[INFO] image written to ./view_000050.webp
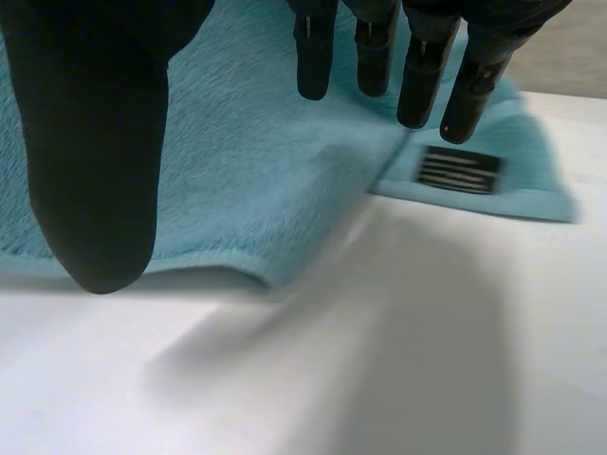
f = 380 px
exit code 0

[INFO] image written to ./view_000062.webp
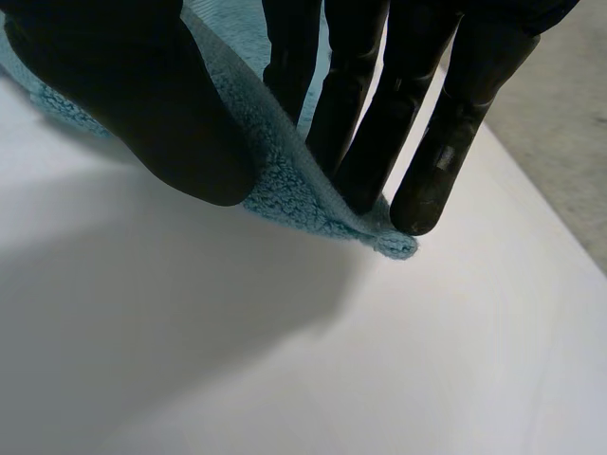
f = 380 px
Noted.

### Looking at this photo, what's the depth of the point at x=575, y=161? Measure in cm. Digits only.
50.4

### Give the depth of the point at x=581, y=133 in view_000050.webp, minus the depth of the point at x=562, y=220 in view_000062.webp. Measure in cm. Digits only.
-12.3

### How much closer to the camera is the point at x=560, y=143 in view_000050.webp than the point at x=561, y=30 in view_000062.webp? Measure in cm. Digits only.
8.8

